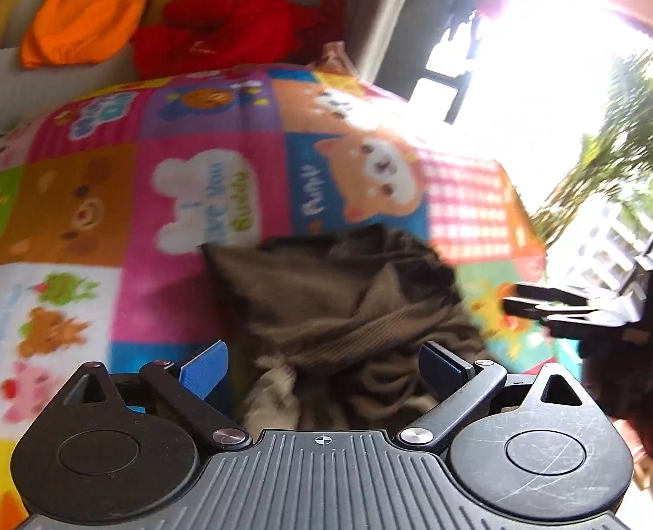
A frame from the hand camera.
the spot at pixel (165,117) vs the spot at pixel (392,421) closest - the spot at pixel (392,421)
lens-to-spot at pixel (474,356) distance - 0.32 m
Euclidean the spot at pixel (165,117)–the spot at pixel (477,409) - 0.46 m
the spot at pixel (477,409) range from camera - 0.07 m
nearer of the spot at pixel (389,231) and the spot at pixel (236,254) - the spot at pixel (236,254)
